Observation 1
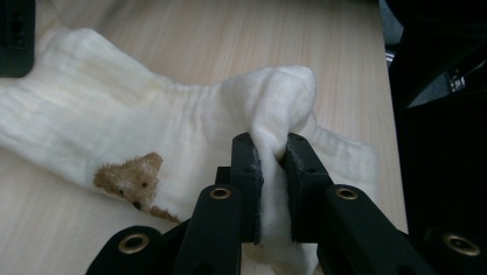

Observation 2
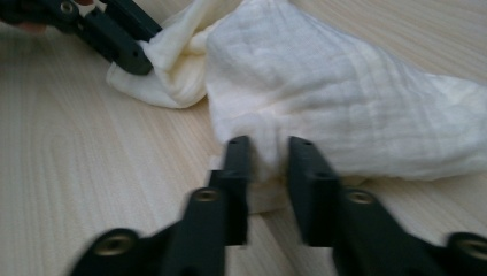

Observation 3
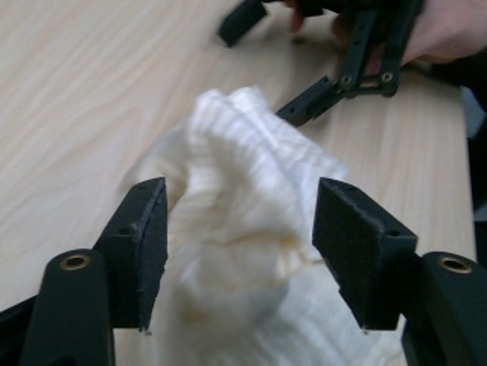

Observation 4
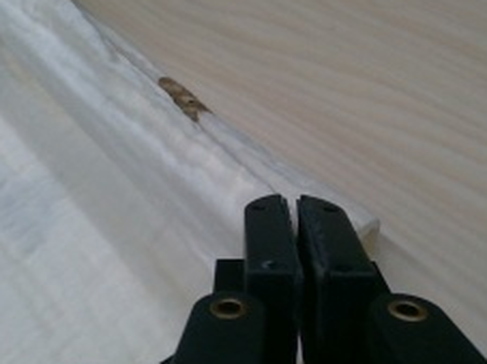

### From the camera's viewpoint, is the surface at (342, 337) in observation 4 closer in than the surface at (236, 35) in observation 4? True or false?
True.

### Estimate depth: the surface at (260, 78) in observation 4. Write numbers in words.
Twenty-four centimetres.

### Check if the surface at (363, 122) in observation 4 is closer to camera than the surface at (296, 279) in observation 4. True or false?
False.

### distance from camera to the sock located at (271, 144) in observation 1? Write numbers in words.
Nine centimetres.

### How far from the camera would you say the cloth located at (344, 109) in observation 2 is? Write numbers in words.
Ten centimetres.

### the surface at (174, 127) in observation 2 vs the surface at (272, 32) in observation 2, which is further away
The surface at (174, 127) in observation 2.

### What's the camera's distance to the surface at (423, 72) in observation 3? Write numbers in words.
Thirty-two centimetres.

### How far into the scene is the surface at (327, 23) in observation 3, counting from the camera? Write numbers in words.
Thirty-three centimetres.

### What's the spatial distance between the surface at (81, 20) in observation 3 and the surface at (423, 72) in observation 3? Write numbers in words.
Thirty centimetres.

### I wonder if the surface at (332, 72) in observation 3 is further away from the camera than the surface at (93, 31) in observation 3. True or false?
True.

